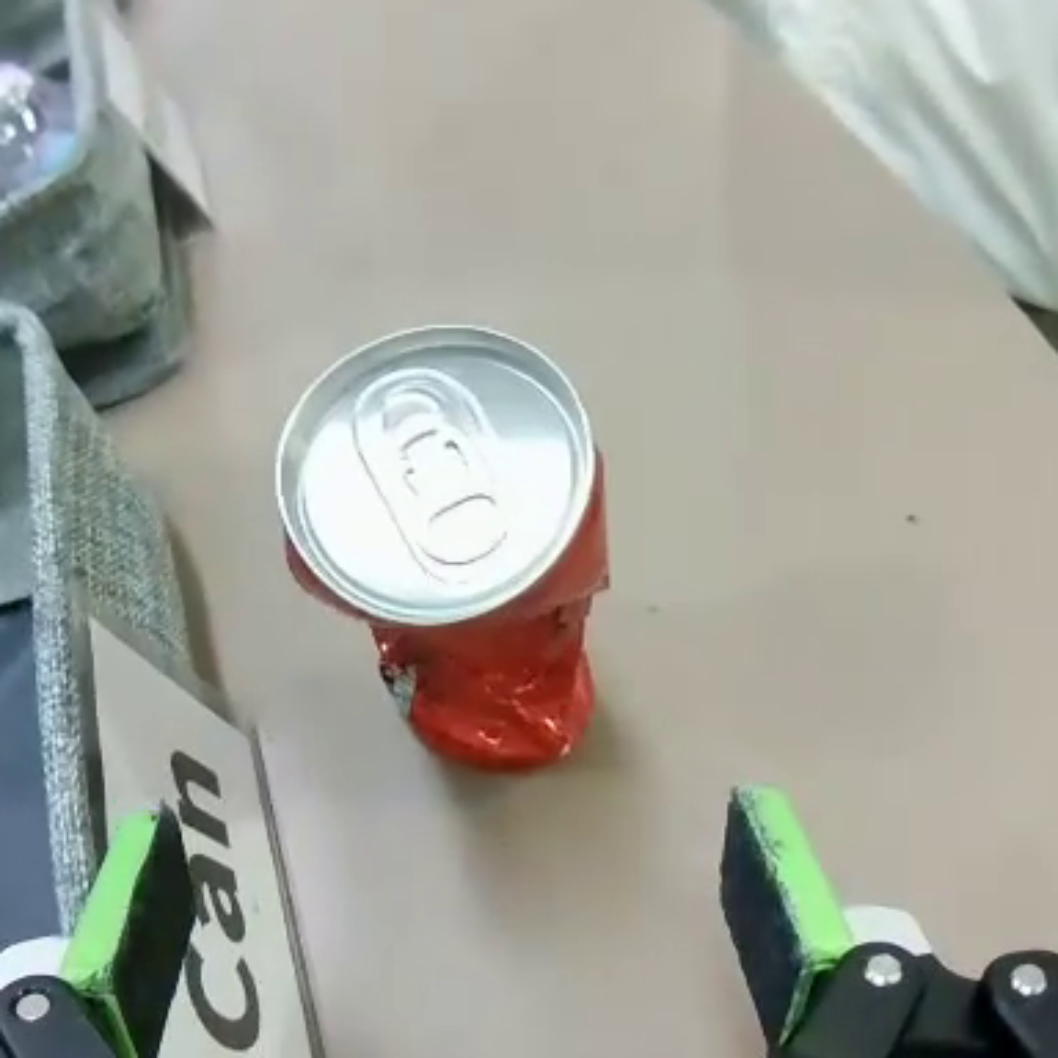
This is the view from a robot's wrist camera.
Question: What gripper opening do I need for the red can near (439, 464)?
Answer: 5.1 centimetres

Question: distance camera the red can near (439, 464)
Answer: 15.8 centimetres

